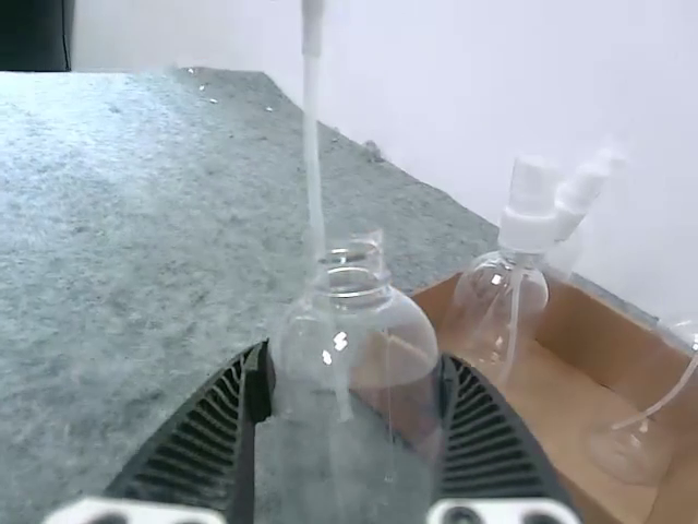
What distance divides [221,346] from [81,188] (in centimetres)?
20.4

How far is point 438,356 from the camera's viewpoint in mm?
123

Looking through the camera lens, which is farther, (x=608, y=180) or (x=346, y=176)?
(x=346, y=176)

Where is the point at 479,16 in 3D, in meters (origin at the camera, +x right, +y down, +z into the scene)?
(0.120, -0.246, 0.493)

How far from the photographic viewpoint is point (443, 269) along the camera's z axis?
17.06 inches

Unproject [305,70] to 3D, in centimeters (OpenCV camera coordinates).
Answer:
(-7.4, -26.6, 68.0)

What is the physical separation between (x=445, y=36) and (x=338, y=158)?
0.17m

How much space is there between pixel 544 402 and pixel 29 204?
0.38 metres

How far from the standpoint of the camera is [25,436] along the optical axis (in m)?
0.22

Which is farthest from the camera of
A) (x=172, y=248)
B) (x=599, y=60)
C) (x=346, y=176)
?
(x=346, y=176)

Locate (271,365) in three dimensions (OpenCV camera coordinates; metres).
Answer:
(-0.022, 0.025, 0.122)

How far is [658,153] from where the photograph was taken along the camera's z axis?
413 mm

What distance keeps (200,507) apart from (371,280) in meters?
0.06

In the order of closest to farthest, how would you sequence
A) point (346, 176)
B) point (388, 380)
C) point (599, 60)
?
point (388, 380) < point (599, 60) < point (346, 176)

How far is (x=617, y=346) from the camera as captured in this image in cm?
32.0

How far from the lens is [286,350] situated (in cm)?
12.0

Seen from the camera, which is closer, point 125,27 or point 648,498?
point 648,498

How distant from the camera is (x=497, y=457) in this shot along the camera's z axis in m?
0.09

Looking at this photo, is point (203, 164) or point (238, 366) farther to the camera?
point (203, 164)

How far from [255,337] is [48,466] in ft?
0.40

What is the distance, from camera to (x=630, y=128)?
0.42 metres

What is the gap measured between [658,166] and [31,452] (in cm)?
47.1

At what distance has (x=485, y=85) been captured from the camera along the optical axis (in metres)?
0.51
